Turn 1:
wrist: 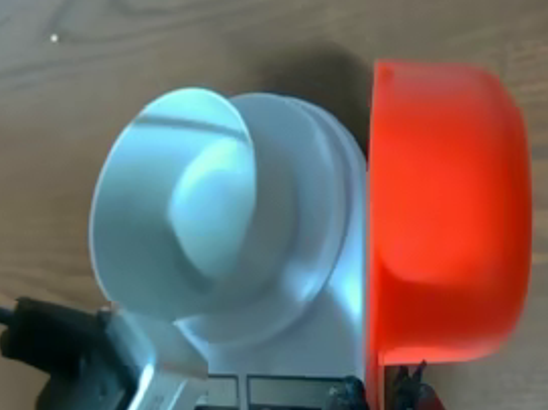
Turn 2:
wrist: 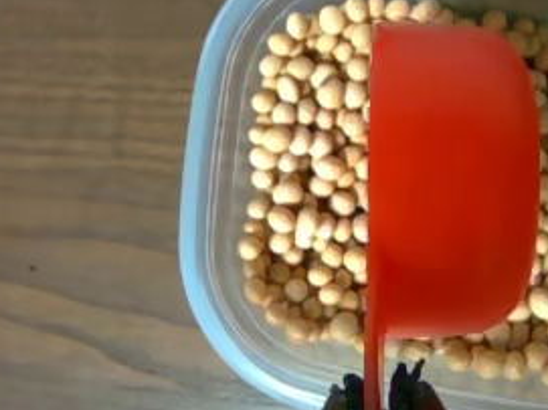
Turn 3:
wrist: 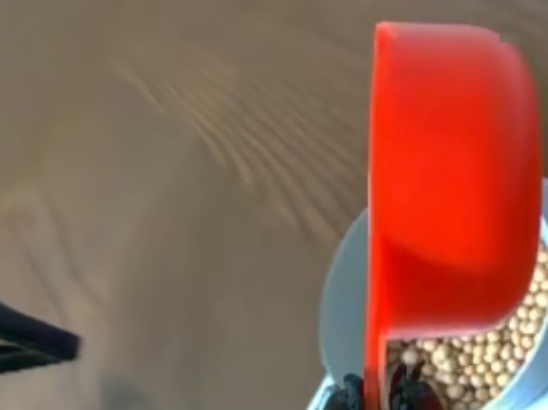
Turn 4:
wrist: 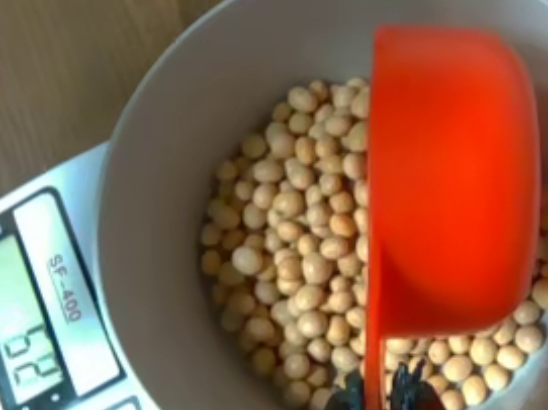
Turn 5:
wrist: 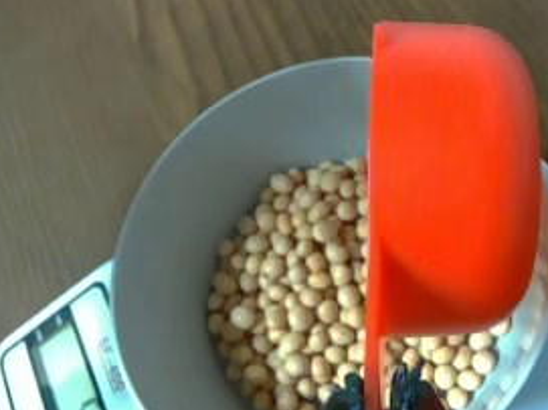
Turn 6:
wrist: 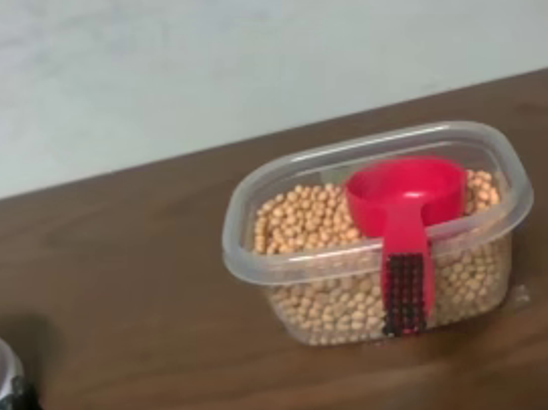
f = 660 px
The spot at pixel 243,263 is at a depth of 0.320 metres.
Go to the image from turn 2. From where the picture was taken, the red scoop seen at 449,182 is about 0.092 metres away.
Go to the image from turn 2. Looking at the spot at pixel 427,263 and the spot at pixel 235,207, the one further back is the spot at pixel 235,207.
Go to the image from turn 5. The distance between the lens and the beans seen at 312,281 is 0.199 metres.
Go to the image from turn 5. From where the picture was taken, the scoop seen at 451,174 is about 0.093 metres away.
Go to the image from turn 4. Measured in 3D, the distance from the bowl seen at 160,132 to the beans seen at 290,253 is 0.043 metres.
